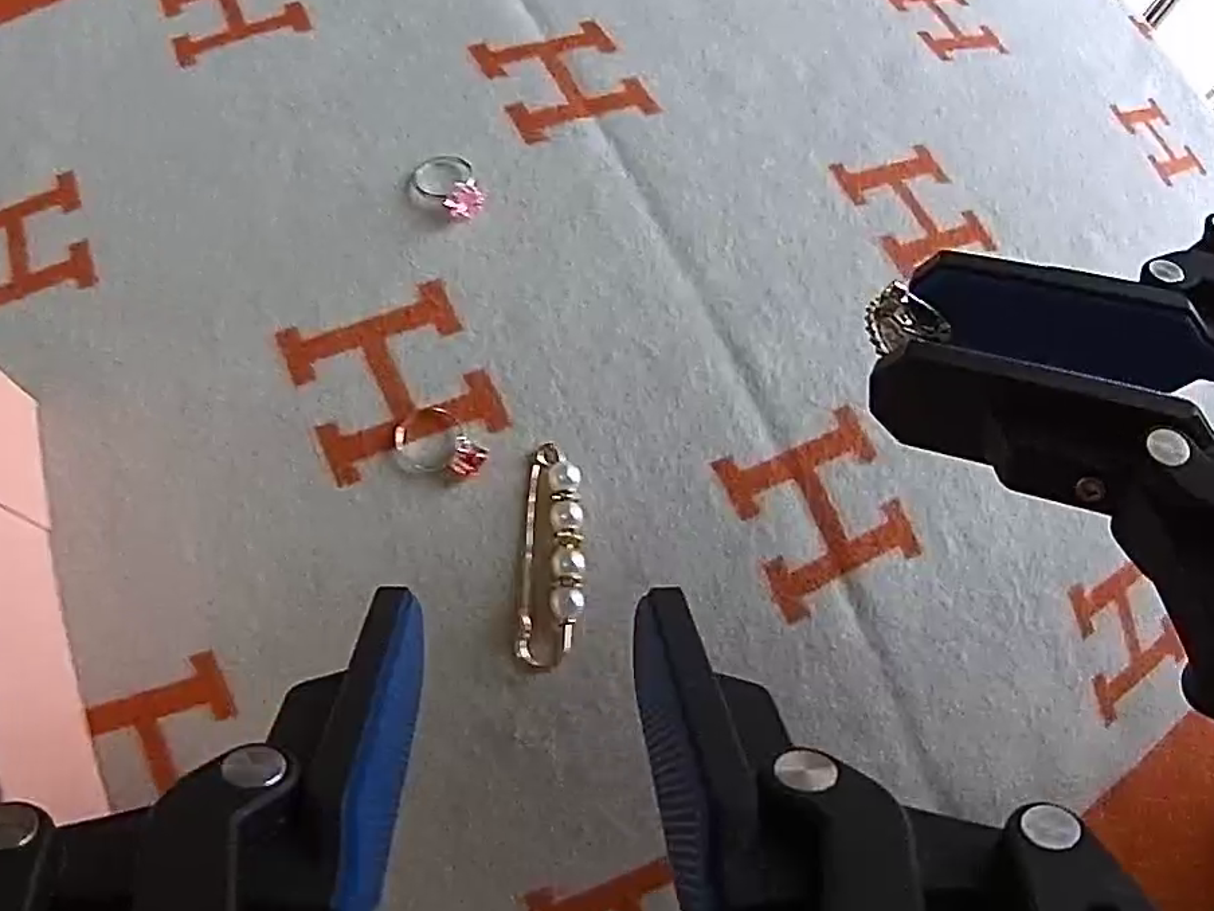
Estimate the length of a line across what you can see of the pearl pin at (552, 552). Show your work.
Real size ≈ 5.3 cm
Opposite edges: (546, 670), (558, 449)
Apparent size = √((558 − 546)² + (670 − 449)²) = 221 px
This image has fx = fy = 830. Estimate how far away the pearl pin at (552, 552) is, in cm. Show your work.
Distance = focal length × real size / apparent size = 830 × 5.3 / 221 = 19.9 cm
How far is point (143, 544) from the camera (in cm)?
18.4
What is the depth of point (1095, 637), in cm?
19.4
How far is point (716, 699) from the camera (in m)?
0.091
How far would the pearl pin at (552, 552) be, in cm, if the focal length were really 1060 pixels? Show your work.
Distance = focal length × real size / apparent size = 1060 × 5.3 / 221 = 25.4 cm
